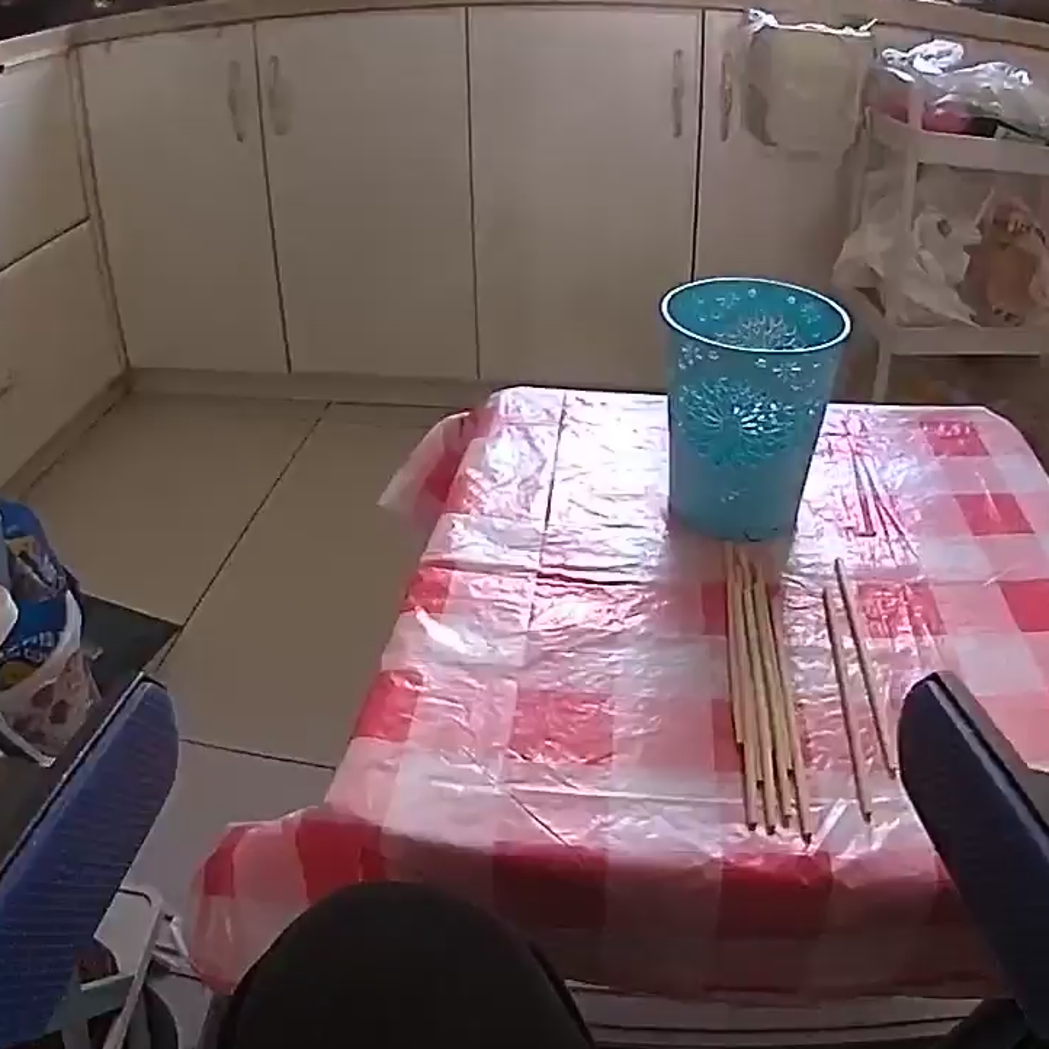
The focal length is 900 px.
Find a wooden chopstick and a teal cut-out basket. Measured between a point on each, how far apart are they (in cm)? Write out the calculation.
Wooden chopstick: pixel (825, 589), depth ≈ 58.1 cm
Teal cut-out basket: pixel (753, 458), depth ≈ 59.4 cm
Gap across the image ≈ 10.2 cm
Depth gap = 59.4 − 58.1 = 1.3 cm
Straight-line distance = √(gap across the image² + depth gap²) = √(10.2² + 1.3²) = 10.3 cm
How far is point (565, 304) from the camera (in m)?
1.54
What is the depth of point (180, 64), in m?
1.39
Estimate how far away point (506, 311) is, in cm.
156.3
